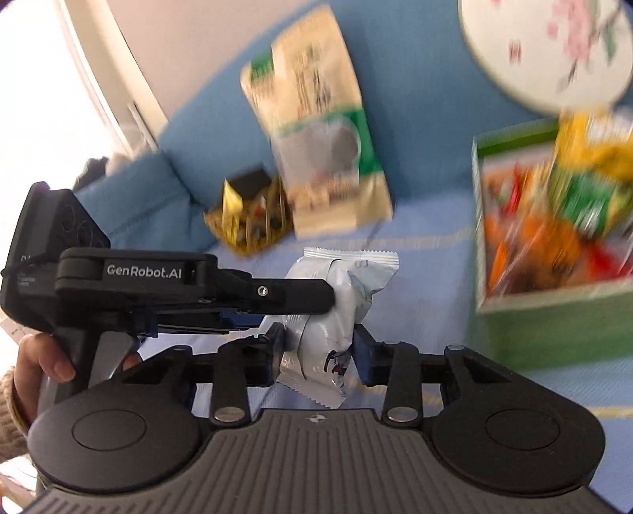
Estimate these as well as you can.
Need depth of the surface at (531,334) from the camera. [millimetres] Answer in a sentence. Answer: The surface at (531,334) is at a depth of 121 mm.
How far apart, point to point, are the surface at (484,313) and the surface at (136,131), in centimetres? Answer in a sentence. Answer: The Euclidean distance from the surface at (484,313) to the surface at (136,131) measures 98.8 cm.
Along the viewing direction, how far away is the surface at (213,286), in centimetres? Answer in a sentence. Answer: The estimated depth of the surface at (213,286) from the camera is 8.8 cm.
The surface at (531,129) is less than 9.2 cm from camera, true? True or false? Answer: False.
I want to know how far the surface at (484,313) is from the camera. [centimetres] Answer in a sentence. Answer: The camera sees the surface at (484,313) at a depth of 12.7 cm.
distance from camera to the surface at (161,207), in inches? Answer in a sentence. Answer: The camera sees the surface at (161,207) at a depth of 22.8 in.
